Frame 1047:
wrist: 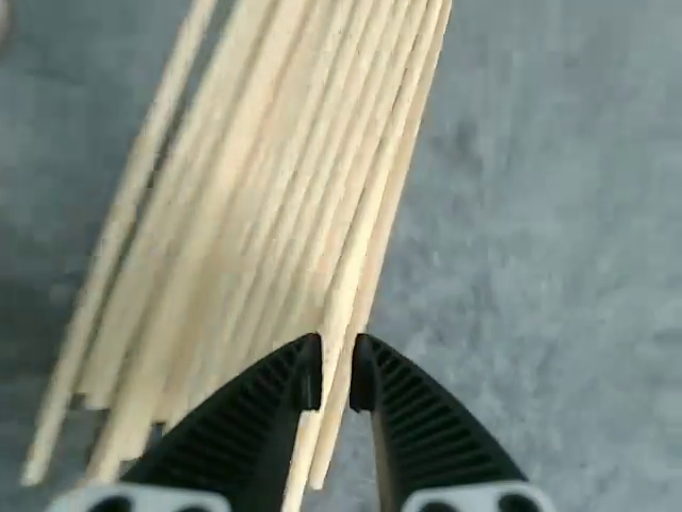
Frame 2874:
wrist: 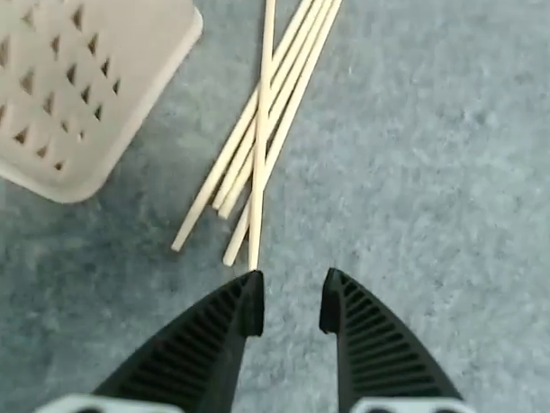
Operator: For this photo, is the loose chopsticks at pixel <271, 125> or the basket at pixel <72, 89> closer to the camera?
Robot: It's the basket.
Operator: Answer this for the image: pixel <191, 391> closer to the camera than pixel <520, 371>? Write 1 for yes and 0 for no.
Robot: 1
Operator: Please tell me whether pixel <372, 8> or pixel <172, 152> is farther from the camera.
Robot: Pixel <372, 8>, I'd say.
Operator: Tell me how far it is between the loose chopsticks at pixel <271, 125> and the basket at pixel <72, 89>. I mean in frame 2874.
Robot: Looks like 10.0 centimeters.
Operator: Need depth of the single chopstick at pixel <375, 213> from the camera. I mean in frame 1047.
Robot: That's 16.0 centimeters.
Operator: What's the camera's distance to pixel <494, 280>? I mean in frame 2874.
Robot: Maybe 21.1 centimeters.
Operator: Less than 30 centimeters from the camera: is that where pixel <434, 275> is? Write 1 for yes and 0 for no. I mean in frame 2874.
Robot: 1
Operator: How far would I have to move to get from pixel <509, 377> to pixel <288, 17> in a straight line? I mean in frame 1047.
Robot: Around 14.2 centimeters.
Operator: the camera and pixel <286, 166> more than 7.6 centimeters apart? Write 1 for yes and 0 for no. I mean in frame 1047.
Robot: 1
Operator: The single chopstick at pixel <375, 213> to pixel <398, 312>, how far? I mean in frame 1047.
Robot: ~3.3 centimeters
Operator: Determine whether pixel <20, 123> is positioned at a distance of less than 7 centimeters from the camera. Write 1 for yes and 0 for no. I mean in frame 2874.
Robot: 0
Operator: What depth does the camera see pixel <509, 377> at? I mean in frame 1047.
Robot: Its depth is about 15.6 centimeters.
